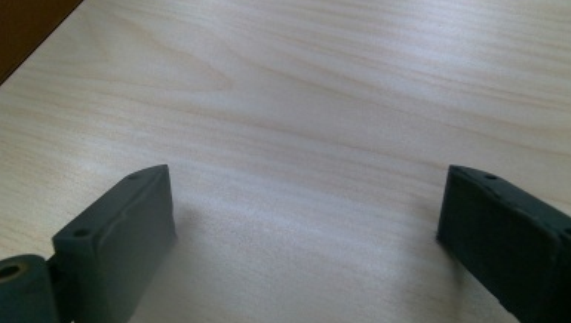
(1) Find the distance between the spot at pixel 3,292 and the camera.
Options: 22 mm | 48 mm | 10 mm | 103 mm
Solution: 48 mm
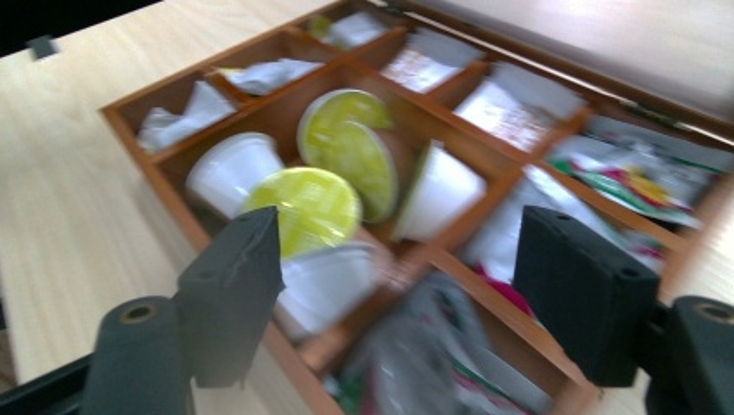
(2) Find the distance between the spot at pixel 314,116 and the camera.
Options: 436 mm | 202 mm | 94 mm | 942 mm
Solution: 202 mm
